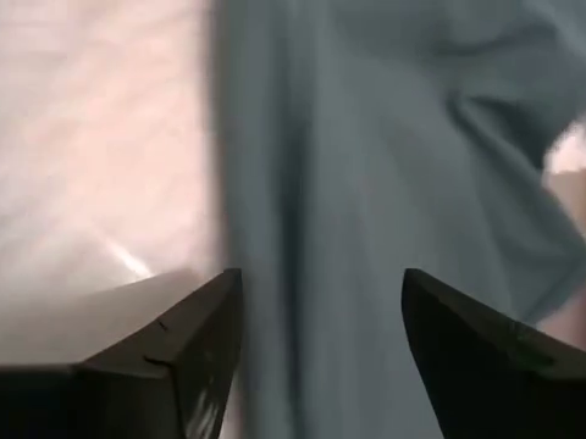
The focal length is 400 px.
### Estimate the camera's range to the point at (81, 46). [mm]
105 mm

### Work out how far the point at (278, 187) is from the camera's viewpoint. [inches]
5.5 in

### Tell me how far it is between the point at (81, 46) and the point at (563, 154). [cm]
44.1 cm

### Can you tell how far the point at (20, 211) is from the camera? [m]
0.091 m

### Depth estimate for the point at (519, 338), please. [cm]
6.7 cm

